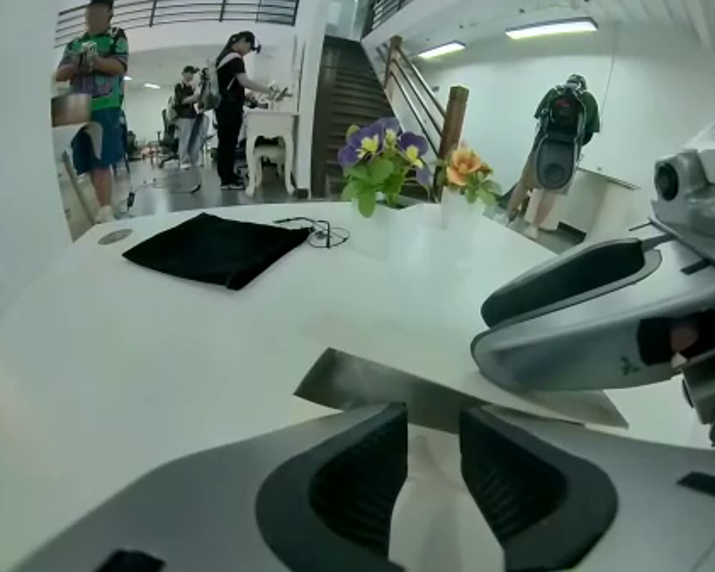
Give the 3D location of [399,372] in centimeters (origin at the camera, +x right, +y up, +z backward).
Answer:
(2.7, -5.9, -16.9)

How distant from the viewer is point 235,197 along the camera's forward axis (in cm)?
242.9

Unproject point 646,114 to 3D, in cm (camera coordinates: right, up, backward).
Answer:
(255.6, 167.3, -112.1)

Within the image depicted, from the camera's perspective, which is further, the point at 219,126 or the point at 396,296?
the point at 219,126

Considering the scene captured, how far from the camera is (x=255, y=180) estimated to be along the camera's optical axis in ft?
8.293

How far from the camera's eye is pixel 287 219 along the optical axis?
1.333 feet

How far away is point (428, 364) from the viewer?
0.174 m

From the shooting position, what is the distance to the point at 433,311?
0.748ft

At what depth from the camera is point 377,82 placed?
3684mm

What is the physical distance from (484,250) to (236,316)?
0.344m

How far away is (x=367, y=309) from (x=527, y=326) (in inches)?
6.27

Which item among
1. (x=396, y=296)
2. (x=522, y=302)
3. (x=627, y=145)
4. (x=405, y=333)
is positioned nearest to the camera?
(x=522, y=302)

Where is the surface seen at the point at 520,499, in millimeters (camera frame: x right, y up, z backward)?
(43, -64, -52)

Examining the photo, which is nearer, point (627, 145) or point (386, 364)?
point (386, 364)

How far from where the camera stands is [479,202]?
1.195 ft

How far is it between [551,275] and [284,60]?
4.618 meters

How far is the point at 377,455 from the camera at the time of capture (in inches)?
3.04

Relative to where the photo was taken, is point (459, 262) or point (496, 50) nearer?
point (459, 262)

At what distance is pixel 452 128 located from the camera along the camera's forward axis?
2292 mm

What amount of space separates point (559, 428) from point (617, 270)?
3.77 inches

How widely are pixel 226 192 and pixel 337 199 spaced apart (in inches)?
46.54

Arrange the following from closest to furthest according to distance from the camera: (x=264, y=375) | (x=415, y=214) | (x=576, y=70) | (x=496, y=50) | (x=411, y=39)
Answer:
(x=264, y=375), (x=415, y=214), (x=576, y=70), (x=496, y=50), (x=411, y=39)

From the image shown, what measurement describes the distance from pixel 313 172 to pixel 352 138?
226.3 cm
